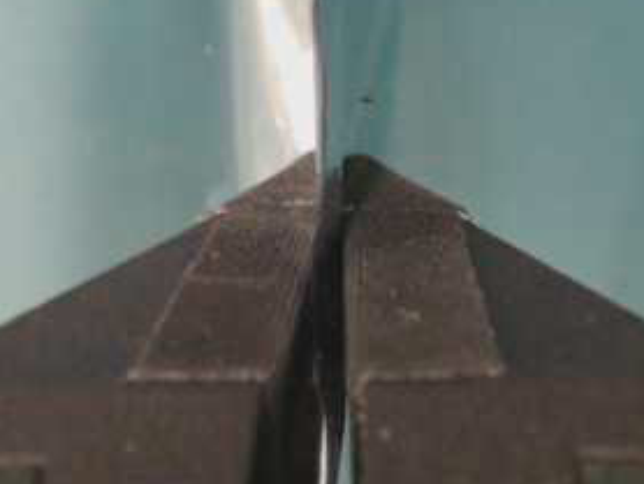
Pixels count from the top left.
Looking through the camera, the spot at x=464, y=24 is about 12 inches away.
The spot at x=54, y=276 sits 13 inches from the camera.
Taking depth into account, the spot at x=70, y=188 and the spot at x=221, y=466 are 10 inches apart.
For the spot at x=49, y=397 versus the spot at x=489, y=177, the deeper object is the spot at x=489, y=177.
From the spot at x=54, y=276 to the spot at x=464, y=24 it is 4 inches.
